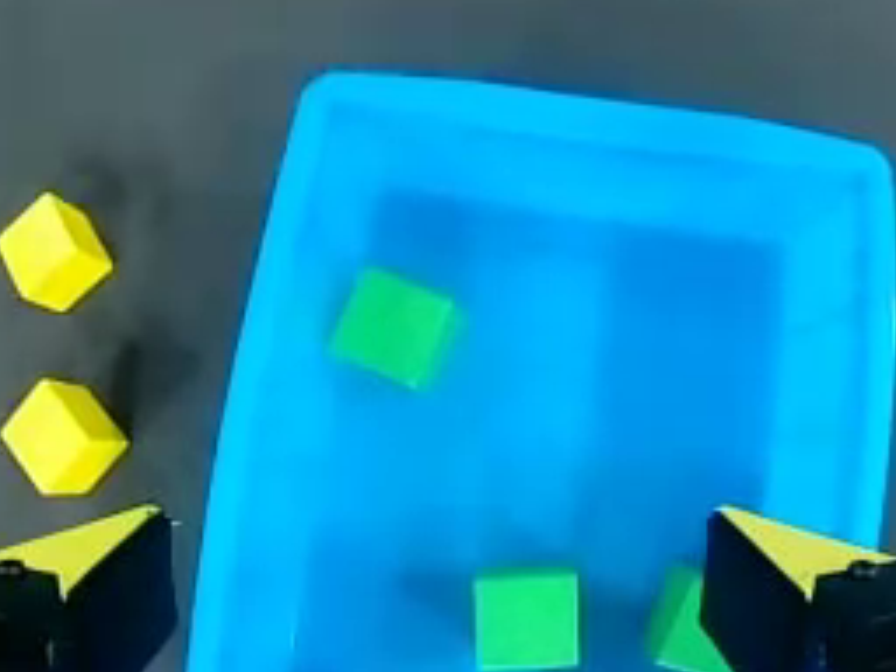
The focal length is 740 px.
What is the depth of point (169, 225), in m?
0.273
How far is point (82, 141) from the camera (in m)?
0.287
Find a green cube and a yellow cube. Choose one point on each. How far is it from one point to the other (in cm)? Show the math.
Green cube: at (397, 323), depth ≈ 22.1 cm
Yellow cube: at (57, 253), depth ≈ 24.3 cm
Difference across the image ≈ 13.1 cm
Depth difference = 24.3 − 22.1 = 2.2 cm
Straight-line distance = √(difference across the image² + depth difference²) = √(13.1² + 2.2²) = 13.3 cm
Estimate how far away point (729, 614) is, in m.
0.095
